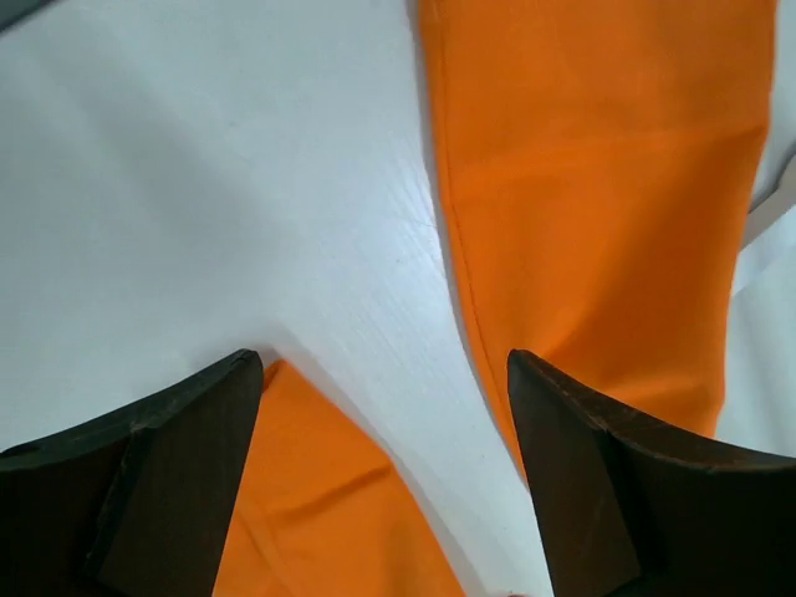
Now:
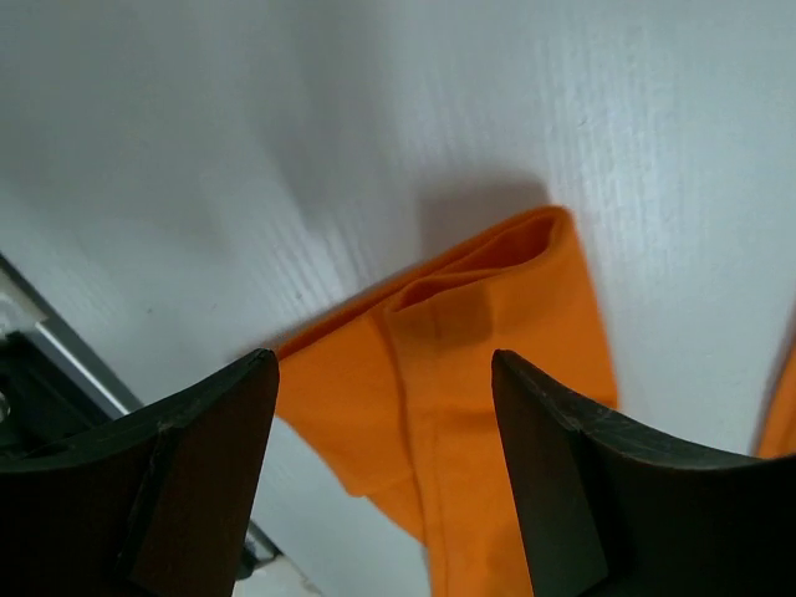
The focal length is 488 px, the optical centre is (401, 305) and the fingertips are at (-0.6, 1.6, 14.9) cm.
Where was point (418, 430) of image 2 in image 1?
[261, 535]
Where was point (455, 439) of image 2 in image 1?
[292, 532]
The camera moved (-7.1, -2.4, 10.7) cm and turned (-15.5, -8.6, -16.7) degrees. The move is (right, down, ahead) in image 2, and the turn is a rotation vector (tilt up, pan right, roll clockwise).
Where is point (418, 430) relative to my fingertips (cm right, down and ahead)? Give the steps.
Same point in image 1: (261, 535)
Lens distortion: small
Without the rotation = (261, 535) rotated by (15.5, 8.6, 16.7) degrees = (309, 352)
Disparity in x = 309 − 418 = -109 px
Pixels from centre = 309 − 401 = -92 px
Depth = (focal length × move right − pixels from centre × move ahead) / disparity = (488 × (-7.1) − (-92) × 10.7) / (-109) = (-3464.8 − (-984.4)) / (-109) = -2480.4 / (-109) = 22.8 cm
Right of the camera = (x − centre x) × depth / focal length = (418 − 401) × 22.8 / 488 = 0.8 cm
Down from the camera = (y − centre y) × depth / focal length = (430 − 305) × 22.8 / 488 = 5.8 cm
From the fingertips = (right, down, depth) − fingertips = (0.8, 5.8, 22.8) − (-0.6, 1.6, 14.9) = (1.4, 4.2, 7.9) cm
Between the fingers? no
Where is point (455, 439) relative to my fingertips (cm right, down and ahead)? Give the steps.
Same point in image 1: (292, 532)
Lens distortion: small
Without the rotation = (292, 532) rotated by (15.5, 8.6, 16.7) degrees = (335, 358)
Disparity in x = 335 − 455 = -120 px
Pixels from centre = 335 − 401 = -66 px
Depth = (focal length × move right − pixels from centre × move ahead) / disparity = (488 × (-7.1) − (-66) × 10.7) / (-120) = (-3464.8 − (-706.2)) / (-120) = -2758.6 / (-120) = 23.0 cm
Right of the camera = (x − centre x) × depth / focal length = (455 − 401) × 23.0 / 488 = 2.5 cm
Down from the camera = (y − centre y) × depth / focal length = (439 − 305) × 23.0 / 488 = 6.3 cm
From the fingertips = (right, down, depth) − fingertips = (2.5, 6.3, 23.0) − (-0.6, 1.6, 14.9) = (3.1, 4.7, 8.1) cm
Between the fingers? no
